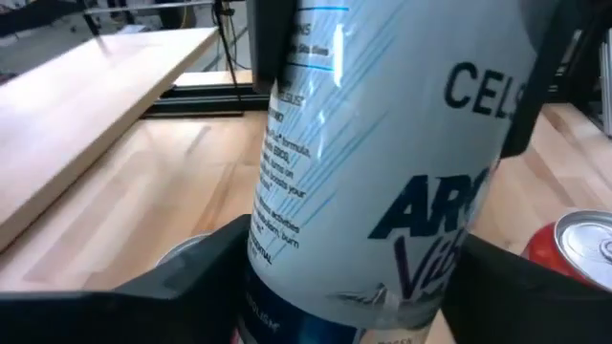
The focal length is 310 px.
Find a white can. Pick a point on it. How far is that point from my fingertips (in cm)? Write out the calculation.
Where the fingertips would meet: at (337, 229), depth ≈ 11.0 cm
White can: at (394, 100), depth ≈ 5.4 cm
Ahead = object depth - fingertip depth = 5.4 - 11.0 = -5.6 cm
Right of the fingertips ≈ 0.5 cm
Down from the fingertips ≈ -3.2 cm
Distance = √(ahead² + right² + down²) = √((-5.6)² + 0.5² + (-3.2)²) = 6.5 cm
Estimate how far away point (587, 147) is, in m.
0.392
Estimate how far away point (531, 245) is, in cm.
17.3
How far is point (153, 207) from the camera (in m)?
0.381
